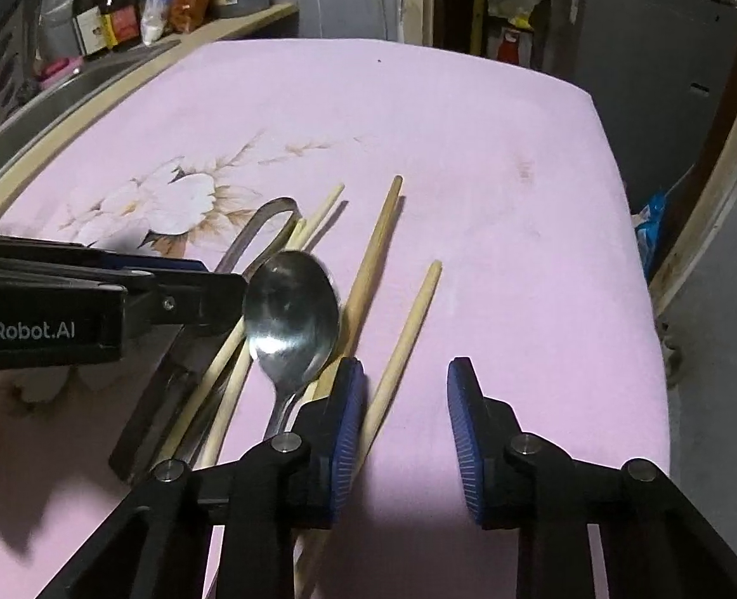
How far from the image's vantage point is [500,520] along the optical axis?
2.46 inches

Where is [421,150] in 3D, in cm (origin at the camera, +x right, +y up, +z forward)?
(3.0, 8.6, 21.4)

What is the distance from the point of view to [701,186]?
620 millimetres

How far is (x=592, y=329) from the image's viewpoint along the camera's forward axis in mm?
135

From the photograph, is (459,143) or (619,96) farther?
(619,96)

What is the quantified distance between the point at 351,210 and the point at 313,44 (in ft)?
0.939

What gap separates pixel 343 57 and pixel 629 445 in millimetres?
368

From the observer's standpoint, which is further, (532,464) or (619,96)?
(619,96)

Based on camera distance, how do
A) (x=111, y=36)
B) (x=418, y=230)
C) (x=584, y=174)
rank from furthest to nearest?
1. (x=111, y=36)
2. (x=584, y=174)
3. (x=418, y=230)

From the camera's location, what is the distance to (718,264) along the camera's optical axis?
63.3 cm

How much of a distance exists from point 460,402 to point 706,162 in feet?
3.098

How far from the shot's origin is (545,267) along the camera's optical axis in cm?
15.5

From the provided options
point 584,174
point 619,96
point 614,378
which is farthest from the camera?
point 619,96

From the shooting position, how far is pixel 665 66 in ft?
2.145

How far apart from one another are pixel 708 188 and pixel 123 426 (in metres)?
1.006

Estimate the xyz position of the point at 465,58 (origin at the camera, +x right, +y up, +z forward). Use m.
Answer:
(0.089, 0.228, 0.312)

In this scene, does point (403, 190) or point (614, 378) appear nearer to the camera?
point (614, 378)

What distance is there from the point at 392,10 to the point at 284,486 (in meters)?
0.740

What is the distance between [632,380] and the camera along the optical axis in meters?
0.119

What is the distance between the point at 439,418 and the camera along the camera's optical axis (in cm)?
12.2

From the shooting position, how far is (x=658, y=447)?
0.102 metres

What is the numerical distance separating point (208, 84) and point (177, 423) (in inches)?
12.64

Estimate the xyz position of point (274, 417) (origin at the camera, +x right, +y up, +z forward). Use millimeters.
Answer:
(-32, -40, 127)
